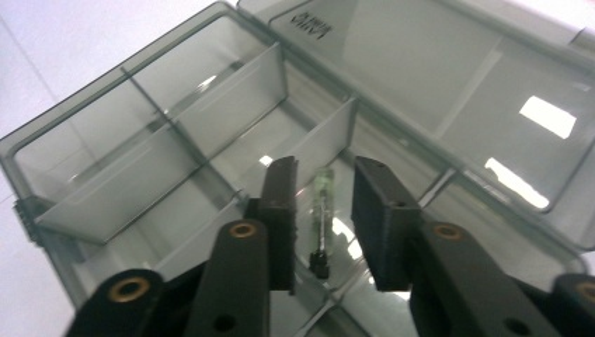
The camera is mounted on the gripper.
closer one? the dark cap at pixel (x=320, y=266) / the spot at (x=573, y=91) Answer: The dark cap at pixel (x=320, y=266).
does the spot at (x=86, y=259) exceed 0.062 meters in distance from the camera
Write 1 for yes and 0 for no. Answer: 1
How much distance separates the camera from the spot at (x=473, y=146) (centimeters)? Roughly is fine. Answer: 16 centimeters.
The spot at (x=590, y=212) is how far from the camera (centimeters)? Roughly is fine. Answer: 14 centimeters.
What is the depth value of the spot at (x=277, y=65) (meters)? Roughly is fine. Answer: 0.16 meters.
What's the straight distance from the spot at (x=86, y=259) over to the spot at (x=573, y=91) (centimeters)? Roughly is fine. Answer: 27 centimeters.
